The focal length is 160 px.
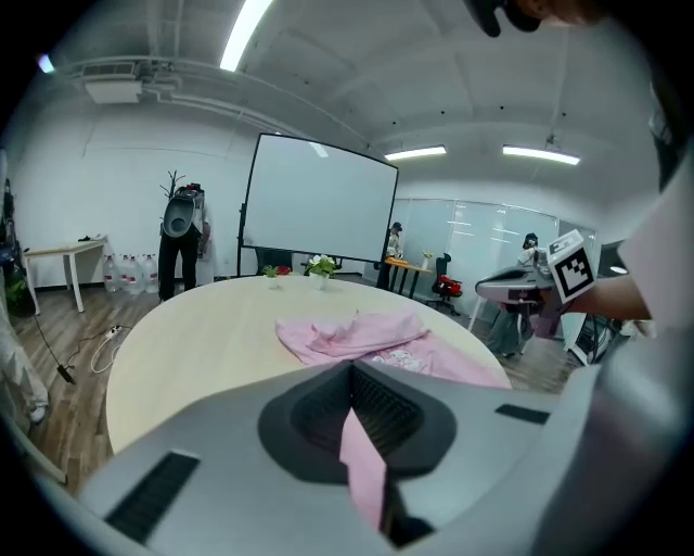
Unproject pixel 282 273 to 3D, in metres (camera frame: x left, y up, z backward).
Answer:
(0.643, 0.069, -1.556)

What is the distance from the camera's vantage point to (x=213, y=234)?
7.145 ft

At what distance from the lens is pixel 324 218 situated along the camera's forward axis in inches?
48.43

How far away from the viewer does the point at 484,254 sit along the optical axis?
2.715 m

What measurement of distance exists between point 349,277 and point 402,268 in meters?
1.473

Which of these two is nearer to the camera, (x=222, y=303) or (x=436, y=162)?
(x=222, y=303)

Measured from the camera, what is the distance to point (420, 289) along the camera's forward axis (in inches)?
143.90

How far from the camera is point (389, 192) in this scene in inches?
51.70

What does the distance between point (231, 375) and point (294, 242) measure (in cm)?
112.5

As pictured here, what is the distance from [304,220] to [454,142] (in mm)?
3837

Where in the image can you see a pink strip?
(363, 462)

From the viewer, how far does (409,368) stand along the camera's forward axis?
28.4 centimetres

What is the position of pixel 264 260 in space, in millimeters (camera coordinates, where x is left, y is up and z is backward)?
(829, 200, -1520)

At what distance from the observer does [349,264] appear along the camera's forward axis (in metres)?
4.743

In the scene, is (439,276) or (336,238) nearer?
(336,238)

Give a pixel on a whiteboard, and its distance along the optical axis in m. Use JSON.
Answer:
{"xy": [320, 211], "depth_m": 1.204}

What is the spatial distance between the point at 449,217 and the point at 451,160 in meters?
1.431

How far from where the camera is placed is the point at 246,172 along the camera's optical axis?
2.283 m

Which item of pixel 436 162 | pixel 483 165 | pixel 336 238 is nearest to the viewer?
pixel 336 238
